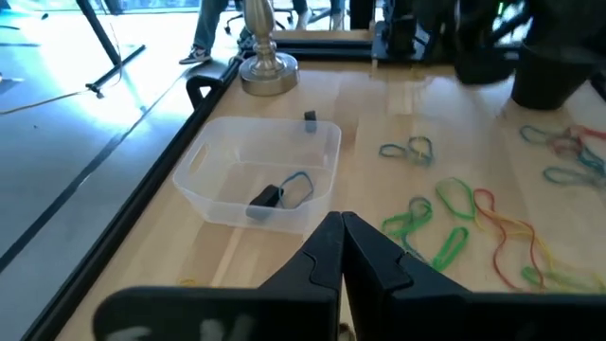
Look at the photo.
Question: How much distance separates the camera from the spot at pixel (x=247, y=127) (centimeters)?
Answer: About 45.0 centimeters.

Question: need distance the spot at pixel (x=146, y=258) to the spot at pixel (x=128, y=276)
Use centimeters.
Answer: About 2.8 centimeters.

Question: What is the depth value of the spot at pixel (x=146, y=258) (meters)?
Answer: About 0.392 meters.

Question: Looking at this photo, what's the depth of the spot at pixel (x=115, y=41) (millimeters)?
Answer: About 3334 millimeters.

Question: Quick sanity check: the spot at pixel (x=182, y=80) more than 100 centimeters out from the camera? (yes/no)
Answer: Yes.

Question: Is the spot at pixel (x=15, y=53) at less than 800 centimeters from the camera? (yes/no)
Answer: Yes.

